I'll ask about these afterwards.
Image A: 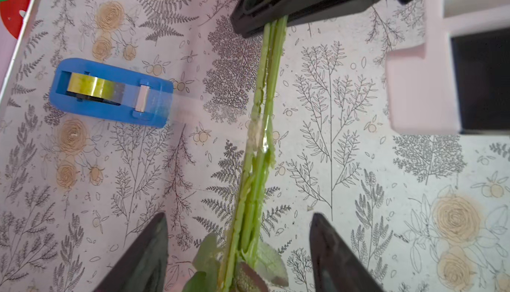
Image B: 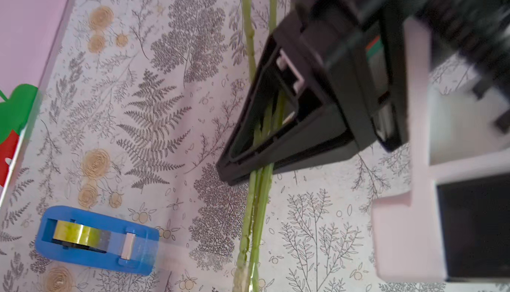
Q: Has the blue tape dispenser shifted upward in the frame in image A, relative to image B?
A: yes
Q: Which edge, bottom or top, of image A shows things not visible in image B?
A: bottom
